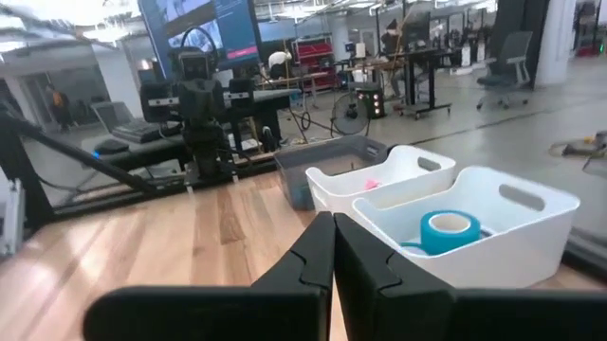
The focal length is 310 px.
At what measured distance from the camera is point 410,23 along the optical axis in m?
4.41

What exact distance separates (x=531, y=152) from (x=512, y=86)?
231.0 cm

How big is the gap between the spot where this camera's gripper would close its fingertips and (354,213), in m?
0.25

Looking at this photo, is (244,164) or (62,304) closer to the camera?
(62,304)

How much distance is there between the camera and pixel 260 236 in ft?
1.58

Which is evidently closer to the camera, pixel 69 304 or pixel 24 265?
pixel 69 304

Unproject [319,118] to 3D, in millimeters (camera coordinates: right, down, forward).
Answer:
(206, -755, 4454)

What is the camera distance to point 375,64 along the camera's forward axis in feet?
15.36

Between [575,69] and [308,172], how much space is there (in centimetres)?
648.5

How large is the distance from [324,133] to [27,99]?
373.7cm

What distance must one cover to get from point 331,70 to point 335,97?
40.1 centimetres

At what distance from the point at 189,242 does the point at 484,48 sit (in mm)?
5510

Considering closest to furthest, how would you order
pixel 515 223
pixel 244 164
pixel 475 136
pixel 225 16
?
pixel 515 223
pixel 244 164
pixel 225 16
pixel 475 136

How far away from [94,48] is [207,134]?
4207 mm

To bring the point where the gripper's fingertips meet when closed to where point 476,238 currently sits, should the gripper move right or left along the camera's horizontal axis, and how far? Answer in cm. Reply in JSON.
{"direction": "right", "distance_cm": 16.9}

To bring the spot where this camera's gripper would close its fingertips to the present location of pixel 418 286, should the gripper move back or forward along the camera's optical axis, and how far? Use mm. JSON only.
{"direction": "back", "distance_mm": 51}

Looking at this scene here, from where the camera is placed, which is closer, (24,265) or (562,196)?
(562,196)

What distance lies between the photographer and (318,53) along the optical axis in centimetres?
460.2

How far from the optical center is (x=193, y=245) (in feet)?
1.58

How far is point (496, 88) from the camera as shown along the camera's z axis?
475.9 centimetres

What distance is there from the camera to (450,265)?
260 mm

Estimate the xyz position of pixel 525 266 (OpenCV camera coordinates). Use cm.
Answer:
(21.4, 9.3, 29.6)

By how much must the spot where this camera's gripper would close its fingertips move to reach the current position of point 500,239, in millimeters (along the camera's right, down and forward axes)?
(161, 41, 160)

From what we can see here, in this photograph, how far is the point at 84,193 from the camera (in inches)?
30.43

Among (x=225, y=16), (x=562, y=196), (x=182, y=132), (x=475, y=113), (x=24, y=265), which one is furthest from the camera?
(x=475, y=113)

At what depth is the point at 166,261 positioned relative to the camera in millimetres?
453

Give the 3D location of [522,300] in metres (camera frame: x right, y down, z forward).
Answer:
(0.025, 0.015, 0.035)
